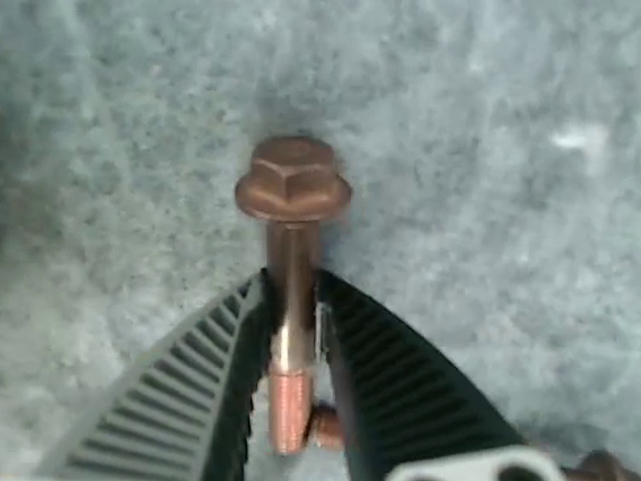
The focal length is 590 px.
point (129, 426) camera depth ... 3.5 inches
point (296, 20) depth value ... 4.0 inches
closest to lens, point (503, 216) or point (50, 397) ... point (503, 216)
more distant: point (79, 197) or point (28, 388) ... point (28, 388)
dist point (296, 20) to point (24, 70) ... 2.0 inches
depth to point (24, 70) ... 4.4 inches
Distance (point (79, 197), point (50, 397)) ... 2.0 inches
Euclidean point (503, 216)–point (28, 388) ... 4.5 inches
